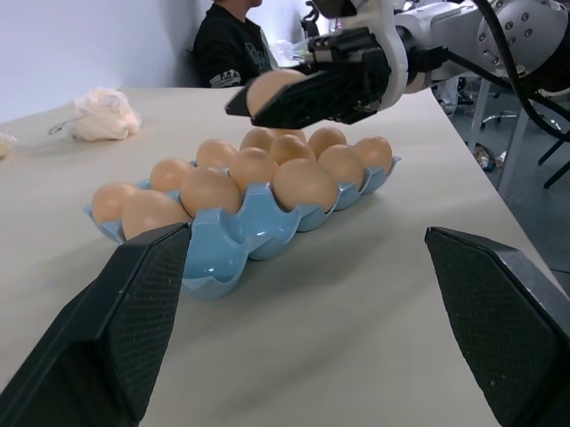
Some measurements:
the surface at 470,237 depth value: 9 centimeters
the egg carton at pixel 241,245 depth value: 20 centimeters
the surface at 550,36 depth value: 23 centimeters
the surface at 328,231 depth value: 27 centimeters
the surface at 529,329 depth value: 6 centimeters
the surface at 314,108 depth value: 23 centimeters
